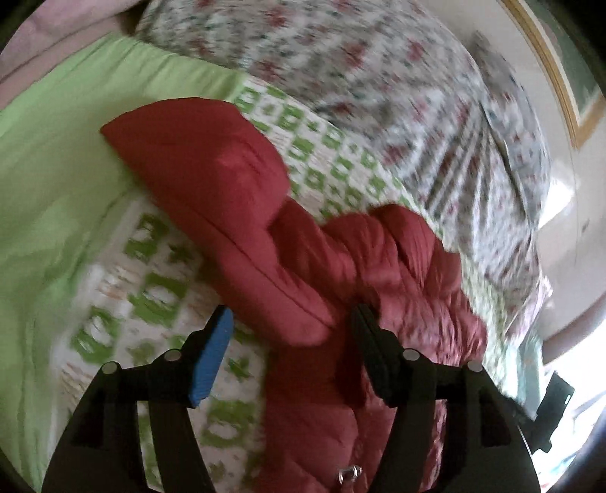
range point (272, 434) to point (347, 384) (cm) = 7.7
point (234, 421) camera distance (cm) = 14.4
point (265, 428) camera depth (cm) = 15.0
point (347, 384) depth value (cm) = 17.3
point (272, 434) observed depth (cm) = 14.0
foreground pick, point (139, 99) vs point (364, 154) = point (139, 99)
